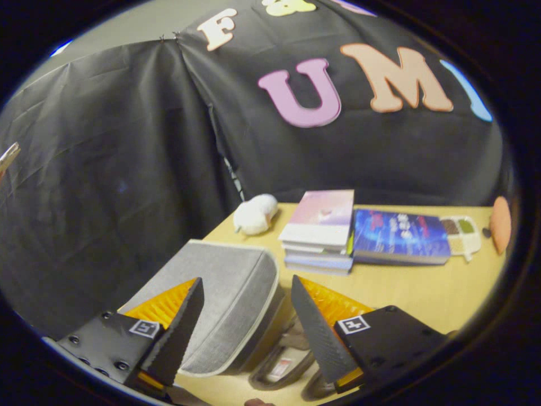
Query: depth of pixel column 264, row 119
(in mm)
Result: Depth: 727 millimeters.
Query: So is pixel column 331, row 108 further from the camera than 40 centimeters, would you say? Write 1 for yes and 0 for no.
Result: 1
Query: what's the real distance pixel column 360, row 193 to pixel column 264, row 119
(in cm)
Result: My estimate is 54.2 centimeters.
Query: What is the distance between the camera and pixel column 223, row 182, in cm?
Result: Depth: 88.1 centimeters.
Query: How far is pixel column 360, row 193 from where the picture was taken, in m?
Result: 0.708 meters, roughly.
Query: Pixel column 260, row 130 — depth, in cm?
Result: Estimated at 75.9 centimeters.
